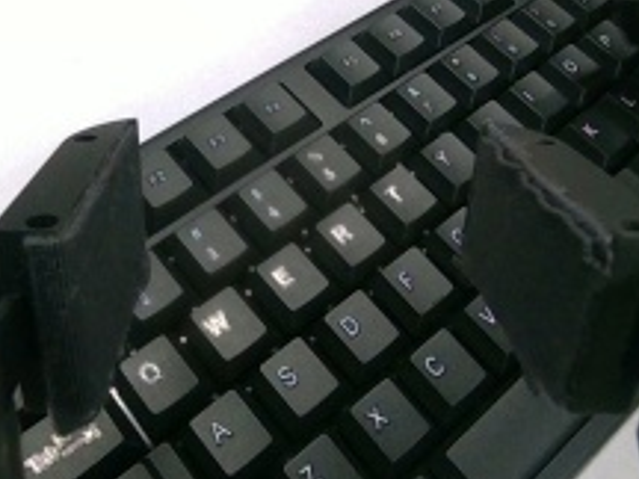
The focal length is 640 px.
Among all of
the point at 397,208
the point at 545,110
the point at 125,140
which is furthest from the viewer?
the point at 545,110

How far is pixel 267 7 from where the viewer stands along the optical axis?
221 mm

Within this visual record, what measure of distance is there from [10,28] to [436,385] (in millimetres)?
170

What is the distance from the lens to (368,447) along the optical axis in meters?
0.138

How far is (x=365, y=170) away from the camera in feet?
0.569

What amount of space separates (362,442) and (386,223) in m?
0.055

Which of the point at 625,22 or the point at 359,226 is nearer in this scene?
the point at 359,226

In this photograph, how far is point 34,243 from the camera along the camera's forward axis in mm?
75

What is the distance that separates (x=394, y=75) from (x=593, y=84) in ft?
0.194

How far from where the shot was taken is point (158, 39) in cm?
20.6

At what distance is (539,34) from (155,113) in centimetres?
12.1

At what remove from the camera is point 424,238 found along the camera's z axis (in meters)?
0.166

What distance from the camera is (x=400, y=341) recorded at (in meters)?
0.150

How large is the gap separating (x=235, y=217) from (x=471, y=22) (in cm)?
10.4

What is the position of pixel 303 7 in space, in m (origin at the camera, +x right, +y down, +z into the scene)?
(-0.006, -0.081, 0.224)

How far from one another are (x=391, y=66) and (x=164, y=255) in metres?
0.089

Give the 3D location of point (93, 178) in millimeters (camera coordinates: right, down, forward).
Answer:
(-32, -9, 89)

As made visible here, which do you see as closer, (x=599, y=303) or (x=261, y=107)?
(x=599, y=303)

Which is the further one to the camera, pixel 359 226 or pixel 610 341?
pixel 359 226

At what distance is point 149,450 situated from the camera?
0.430 ft

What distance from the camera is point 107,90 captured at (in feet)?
0.631

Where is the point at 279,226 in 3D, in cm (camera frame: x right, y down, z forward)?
(-1.0, -0.3, 15.6)

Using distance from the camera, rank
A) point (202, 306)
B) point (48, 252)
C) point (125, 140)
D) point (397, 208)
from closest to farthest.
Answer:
point (48, 252) < point (125, 140) < point (202, 306) < point (397, 208)
